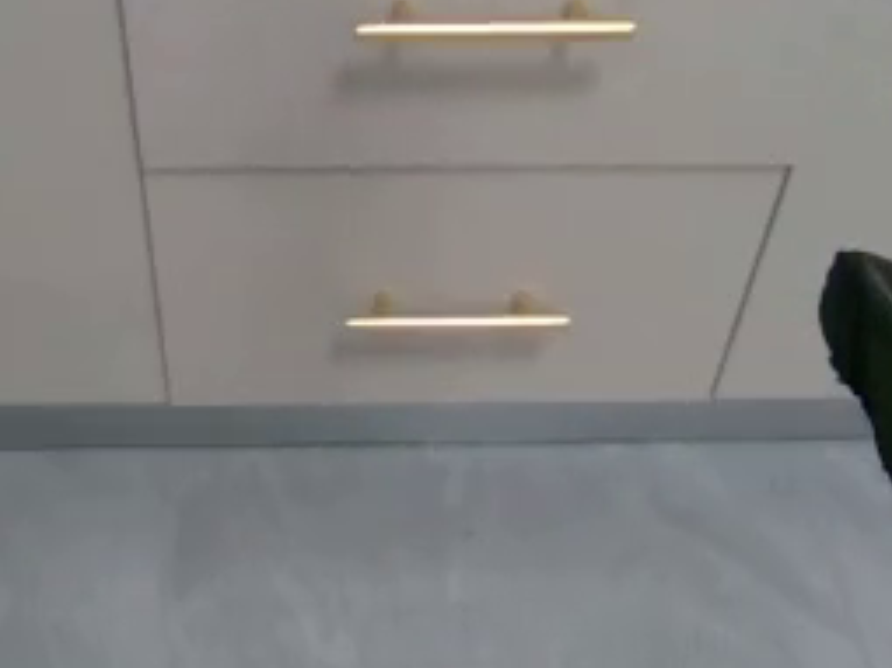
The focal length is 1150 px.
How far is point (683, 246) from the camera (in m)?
0.731
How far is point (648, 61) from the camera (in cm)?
64.0
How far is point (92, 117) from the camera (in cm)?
66.3
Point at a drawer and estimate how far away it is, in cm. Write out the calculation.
Position in the image: (620, 250)
Endpoints: (159, 286), (743, 286)
Apparent span = 743 − 159 = 584 px
True span ≈ 38.6 cm
Distance from the camera = focal length × true span / apparent span = 1150 × 38.6 / 584 = 76.0 cm
